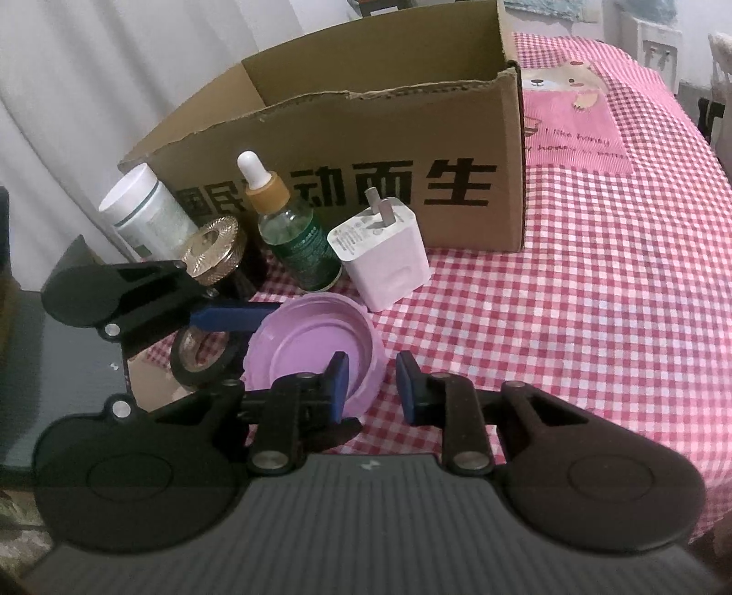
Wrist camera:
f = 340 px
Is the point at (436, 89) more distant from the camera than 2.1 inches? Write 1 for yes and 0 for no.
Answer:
1
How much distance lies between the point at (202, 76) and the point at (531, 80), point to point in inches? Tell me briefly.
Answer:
About 53.6 inches apart.
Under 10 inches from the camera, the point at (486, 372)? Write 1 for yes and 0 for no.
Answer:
1
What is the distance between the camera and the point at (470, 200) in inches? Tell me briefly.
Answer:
Roughly 6.2 inches from the viewpoint.
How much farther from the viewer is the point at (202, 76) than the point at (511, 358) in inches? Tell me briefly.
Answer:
The gap is 37.4 inches.
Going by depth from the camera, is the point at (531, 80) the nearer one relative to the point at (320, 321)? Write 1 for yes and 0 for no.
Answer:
0
